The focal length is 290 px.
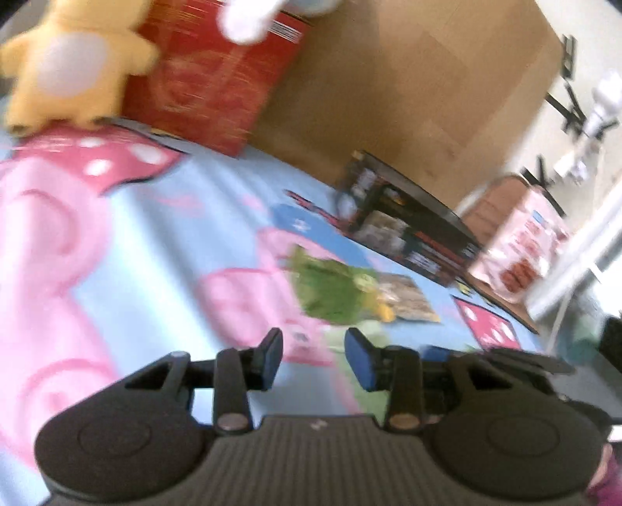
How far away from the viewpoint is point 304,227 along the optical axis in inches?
11.68

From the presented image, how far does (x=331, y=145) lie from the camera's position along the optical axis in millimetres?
438

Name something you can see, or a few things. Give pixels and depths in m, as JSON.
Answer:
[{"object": "pink snack bag", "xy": [524, 249], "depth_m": 0.464}]

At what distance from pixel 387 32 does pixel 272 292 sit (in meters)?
0.400

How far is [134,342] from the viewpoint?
0.411 feet

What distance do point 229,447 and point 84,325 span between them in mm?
122

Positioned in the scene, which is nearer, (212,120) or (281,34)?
(281,34)

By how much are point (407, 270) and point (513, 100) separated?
0.368m

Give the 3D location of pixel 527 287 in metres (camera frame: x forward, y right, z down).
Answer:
(0.524, 0.467, 0.044)

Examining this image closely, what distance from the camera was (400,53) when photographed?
1.094 ft

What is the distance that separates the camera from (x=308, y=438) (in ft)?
0.170

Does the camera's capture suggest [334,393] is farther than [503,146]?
No

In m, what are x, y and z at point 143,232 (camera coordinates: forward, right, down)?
(0.167, -0.117, -0.023)

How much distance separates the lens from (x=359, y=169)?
0.348m

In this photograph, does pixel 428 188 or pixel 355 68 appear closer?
pixel 355 68

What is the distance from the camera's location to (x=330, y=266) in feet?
0.815

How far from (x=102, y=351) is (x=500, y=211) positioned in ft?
2.127

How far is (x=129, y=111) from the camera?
10.36 inches
